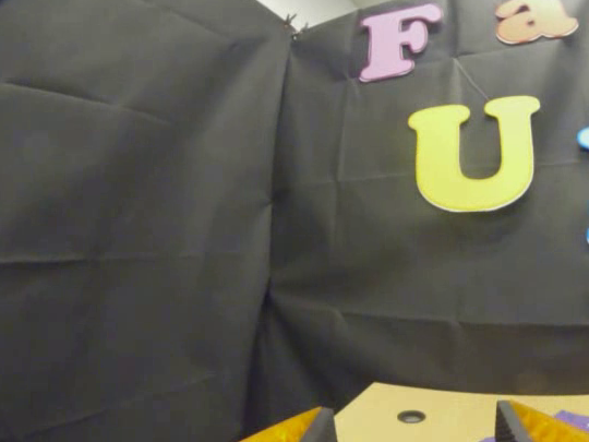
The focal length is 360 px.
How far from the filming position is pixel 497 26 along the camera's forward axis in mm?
845

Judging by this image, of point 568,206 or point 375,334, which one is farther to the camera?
point 375,334

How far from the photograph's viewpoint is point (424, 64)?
3.256 feet

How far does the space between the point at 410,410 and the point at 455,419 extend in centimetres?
10.3

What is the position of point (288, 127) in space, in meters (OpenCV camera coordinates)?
(-0.041, -0.406, 1.316)

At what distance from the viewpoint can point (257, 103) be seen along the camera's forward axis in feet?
4.28

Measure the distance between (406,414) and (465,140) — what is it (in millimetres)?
797

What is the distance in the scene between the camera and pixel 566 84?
66.3cm

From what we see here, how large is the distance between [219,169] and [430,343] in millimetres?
880

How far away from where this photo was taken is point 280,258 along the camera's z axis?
1.20 metres

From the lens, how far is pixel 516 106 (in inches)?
29.71

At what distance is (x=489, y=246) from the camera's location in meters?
0.74

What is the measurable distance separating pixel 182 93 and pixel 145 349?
2.833 ft

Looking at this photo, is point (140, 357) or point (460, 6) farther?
point (460, 6)

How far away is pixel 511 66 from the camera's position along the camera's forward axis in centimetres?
79.4

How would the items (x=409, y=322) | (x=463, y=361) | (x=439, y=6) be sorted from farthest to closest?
(x=439, y=6) → (x=409, y=322) → (x=463, y=361)

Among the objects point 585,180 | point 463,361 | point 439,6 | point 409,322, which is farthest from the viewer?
point 439,6

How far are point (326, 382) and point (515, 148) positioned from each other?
96.2 cm

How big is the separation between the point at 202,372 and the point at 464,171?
1.00 m

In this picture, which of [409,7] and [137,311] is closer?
[137,311]

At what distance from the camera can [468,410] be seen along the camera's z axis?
0.55m

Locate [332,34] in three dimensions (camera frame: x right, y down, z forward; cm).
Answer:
(8.6, -90.6, 131.0)

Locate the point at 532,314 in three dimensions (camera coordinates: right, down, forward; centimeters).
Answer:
(53.2, 24.4, 63.2)
